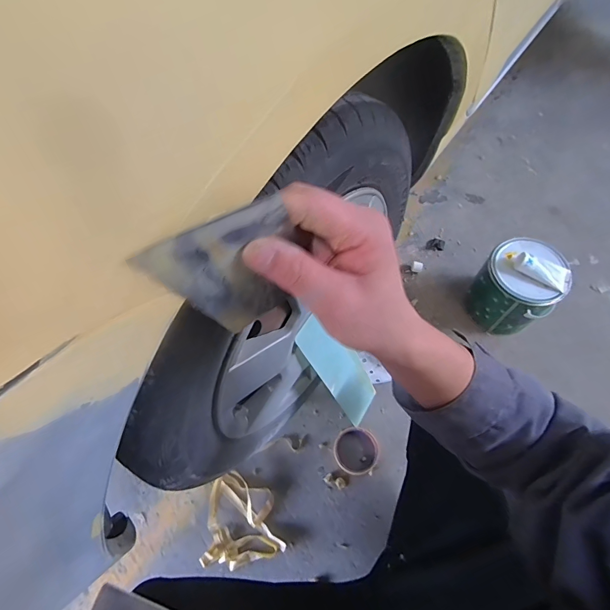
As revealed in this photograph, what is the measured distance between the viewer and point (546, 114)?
1185 mm

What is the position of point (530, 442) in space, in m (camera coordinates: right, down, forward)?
(0.183, 0.112, 0.306)

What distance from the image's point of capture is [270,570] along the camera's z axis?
688 mm

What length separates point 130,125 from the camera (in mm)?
525

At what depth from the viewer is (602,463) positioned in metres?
0.278

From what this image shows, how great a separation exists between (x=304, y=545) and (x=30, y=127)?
2.572ft

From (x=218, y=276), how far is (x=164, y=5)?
45.4cm

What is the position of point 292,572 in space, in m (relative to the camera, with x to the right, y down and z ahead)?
(-0.022, 0.485, 0.684)

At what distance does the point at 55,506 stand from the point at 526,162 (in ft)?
4.384

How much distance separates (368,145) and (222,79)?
0.854 ft

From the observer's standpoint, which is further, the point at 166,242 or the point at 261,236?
the point at 261,236

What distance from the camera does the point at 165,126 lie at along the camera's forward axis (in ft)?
1.782

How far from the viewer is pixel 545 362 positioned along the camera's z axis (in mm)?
917

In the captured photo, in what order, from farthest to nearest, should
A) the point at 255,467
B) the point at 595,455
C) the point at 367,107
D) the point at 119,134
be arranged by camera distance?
the point at 255,467
the point at 119,134
the point at 367,107
the point at 595,455

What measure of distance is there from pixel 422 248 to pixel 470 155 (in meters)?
0.390

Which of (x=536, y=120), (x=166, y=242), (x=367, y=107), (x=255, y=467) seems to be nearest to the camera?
(x=166, y=242)

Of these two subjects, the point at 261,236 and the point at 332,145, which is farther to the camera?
the point at 332,145

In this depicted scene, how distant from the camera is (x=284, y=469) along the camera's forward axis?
30.31 inches

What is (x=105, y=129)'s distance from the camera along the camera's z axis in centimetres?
51.4

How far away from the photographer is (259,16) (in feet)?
1.539

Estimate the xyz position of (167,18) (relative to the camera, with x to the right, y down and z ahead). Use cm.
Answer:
(-17.3, -36.1, 47.4)

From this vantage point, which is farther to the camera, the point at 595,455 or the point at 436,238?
the point at 436,238

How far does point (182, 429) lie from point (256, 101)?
1.452 ft
